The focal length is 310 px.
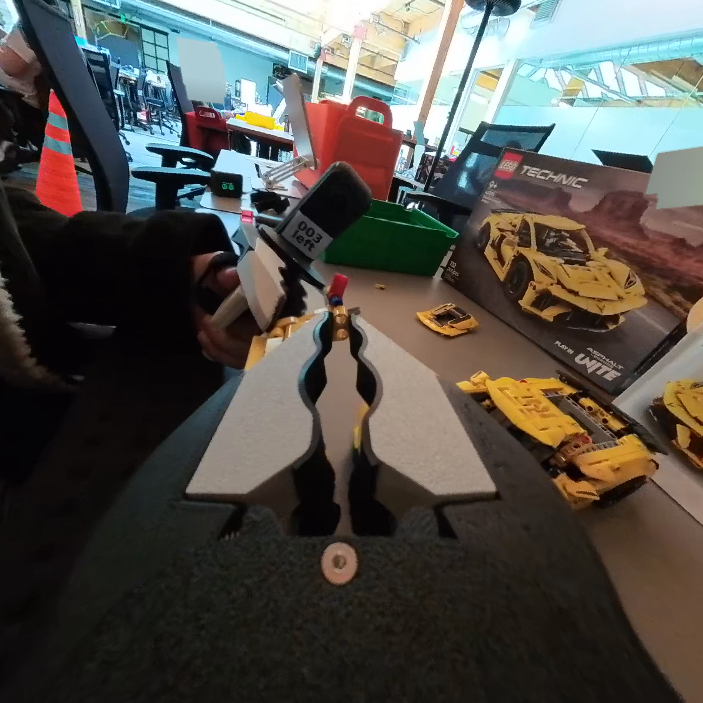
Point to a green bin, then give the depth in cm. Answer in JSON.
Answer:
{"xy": [391, 240], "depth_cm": 61.5}

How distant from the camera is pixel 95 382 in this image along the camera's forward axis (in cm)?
23.0

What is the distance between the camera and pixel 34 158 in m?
2.501

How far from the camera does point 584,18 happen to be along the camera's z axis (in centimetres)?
382.5

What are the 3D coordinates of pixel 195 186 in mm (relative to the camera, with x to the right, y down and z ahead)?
(-1406, -1489, 2735)

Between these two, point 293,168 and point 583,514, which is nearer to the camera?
point 583,514

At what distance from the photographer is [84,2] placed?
414.7cm

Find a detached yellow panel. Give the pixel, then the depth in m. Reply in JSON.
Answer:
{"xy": [447, 323], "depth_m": 0.511}

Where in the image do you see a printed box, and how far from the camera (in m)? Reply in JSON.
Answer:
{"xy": [567, 260], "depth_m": 0.491}

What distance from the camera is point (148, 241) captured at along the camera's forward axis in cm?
26.3

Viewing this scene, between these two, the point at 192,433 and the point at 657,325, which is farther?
the point at 657,325

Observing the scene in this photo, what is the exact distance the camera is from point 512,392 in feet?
0.864

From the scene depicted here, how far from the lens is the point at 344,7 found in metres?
4.838

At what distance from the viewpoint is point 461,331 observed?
0.495 m

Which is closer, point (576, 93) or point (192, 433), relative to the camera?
point (192, 433)

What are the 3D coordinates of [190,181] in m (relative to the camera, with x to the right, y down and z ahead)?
(-0.463, -0.490, 0.875)

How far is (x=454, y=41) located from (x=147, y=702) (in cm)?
687.3

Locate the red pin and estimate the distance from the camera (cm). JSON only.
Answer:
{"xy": [338, 284], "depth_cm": 15.3}

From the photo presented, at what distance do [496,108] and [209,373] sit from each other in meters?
6.616

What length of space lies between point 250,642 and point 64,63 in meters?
1.304

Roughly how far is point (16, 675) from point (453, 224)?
124.0 centimetres
